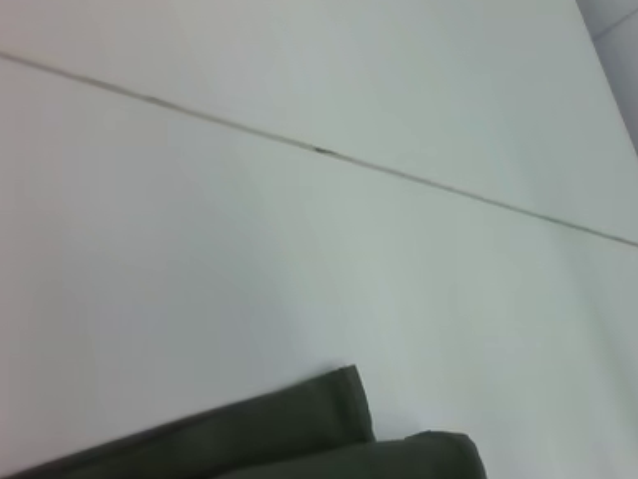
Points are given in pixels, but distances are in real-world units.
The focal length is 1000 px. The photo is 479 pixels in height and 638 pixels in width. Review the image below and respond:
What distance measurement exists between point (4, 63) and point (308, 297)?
0.159 metres

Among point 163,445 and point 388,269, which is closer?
point 163,445

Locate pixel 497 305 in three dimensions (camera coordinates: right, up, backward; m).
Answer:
(0.104, -0.038, -0.579)

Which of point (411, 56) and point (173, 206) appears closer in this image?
point (173, 206)

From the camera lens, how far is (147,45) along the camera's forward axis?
0.450 m

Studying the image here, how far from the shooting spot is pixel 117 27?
0.442 meters

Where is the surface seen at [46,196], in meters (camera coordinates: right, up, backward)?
(-0.097, 0.015, -0.367)

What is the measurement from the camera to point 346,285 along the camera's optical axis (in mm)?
476

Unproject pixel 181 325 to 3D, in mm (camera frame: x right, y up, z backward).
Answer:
(-53, -33, -386)

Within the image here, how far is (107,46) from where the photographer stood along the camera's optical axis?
0.430m

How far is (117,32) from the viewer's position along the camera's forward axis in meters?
0.440

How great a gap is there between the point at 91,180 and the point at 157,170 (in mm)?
36

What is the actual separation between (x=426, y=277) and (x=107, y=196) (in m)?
0.204

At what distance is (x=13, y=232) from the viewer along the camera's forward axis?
0.349 metres

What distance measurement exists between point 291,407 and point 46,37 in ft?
0.577

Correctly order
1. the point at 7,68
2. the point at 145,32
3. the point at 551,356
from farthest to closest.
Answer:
the point at 551,356, the point at 145,32, the point at 7,68

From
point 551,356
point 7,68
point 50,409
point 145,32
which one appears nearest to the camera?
point 50,409

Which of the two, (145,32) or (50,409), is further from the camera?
(145,32)

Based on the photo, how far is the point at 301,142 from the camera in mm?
507

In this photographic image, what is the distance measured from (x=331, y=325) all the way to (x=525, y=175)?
289mm

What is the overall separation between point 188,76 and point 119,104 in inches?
2.01

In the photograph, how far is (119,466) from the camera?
0.330 m

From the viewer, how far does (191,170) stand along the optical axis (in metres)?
0.433
